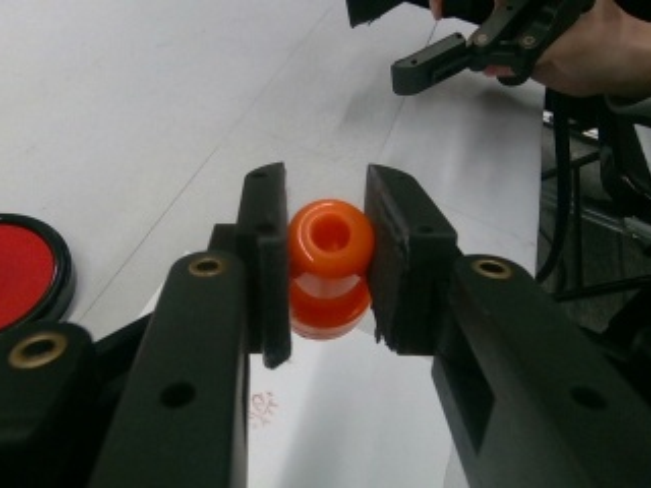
Operator: Which one is more in the foreground, the spot at (365, 259) or the spot at (243, 23)?
Robot: the spot at (365, 259)
Operator: Which one is more in the foreground, the spot at (192, 293) or the spot at (90, 153)?
Robot: the spot at (192, 293)
Operator: Which one is more in the foreground, the spot at (277, 409) or the spot at (110, 202)?
Robot: the spot at (277, 409)
Operator: Say how far the spot at (243, 23) is from the spot at (277, 409).
Robot: roughly 303 mm
Operator: Roughly how far is the spot at (365, 259) from the spot at (110, 202) in the actual scene?
Robot: roughly 175 mm
Operator: What's the length of the vector from the spot at (192, 293) to the spot at (90, 153)?
Robot: roughly 212 mm
Operator: The spot at (125, 242) closer than 410 mm to the lens? (Y/N)
Robot: Y
